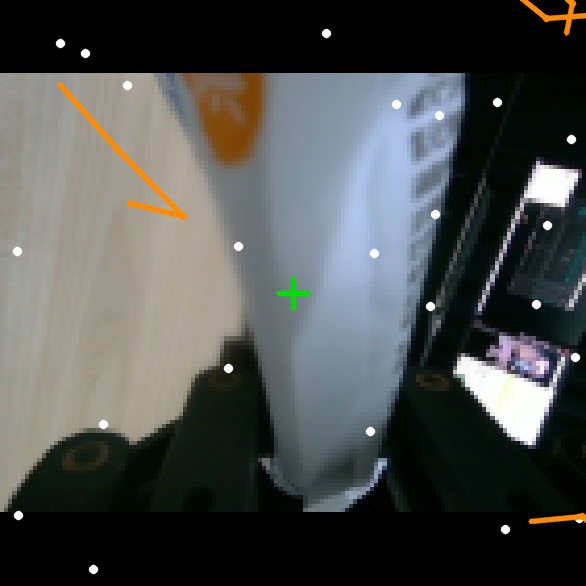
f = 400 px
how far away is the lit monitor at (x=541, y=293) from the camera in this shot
1.098 m
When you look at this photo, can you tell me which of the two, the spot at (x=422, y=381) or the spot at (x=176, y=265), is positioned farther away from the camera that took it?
the spot at (x=176, y=265)
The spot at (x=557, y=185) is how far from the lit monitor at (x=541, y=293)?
0.298 m
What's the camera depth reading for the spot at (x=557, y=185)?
1.110 m
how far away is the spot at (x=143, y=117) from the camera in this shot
0.201 m
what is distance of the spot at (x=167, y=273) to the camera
0.258 m
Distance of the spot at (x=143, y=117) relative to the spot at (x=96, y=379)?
0.151 m
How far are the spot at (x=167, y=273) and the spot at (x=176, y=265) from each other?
0.009 m
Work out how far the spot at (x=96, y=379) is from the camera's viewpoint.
0.231 m
